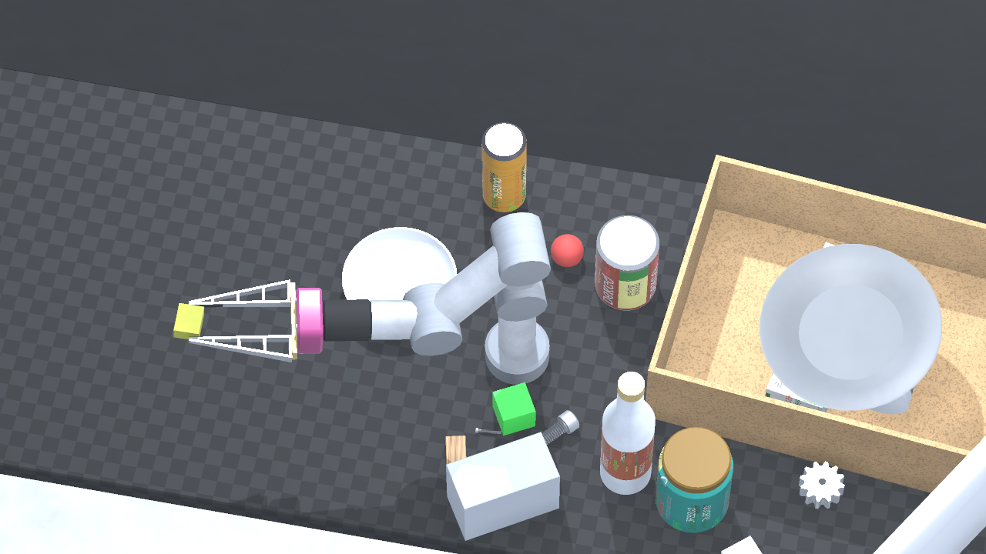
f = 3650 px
Q1. Find the distance between the bowl at column 395, row 264 and the camera.
A1. 4.40 metres

Q2. Find the distance between the block at column 514, row 408 and the camera.
A2. 4.26 metres

Q3. Find the distance between the gear at column 821, row 485 and the camera.
A3. 4.24 metres

Q4. Find the distance between the ball at column 567, row 250 and the camera.
A4. 4.37 metres

Q5. Find the distance between the surface at column 505, row 235 and the camera.
A5. 4.09 metres

Q6. Find the distance between the surface at column 879, row 518 and the camera.
A6. 4.24 metres

Q7. Find the distance between the gear at column 821, row 485 and the surface at column 879, row 518.
A7. 0.08 metres

